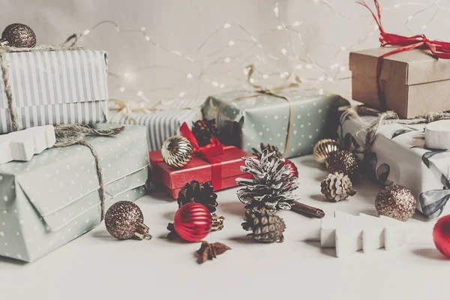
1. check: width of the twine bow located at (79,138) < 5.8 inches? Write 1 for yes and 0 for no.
1
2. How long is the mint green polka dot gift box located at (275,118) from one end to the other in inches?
I'd guess 6.6 inches.
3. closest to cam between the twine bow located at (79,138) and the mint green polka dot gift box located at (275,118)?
That's the twine bow.
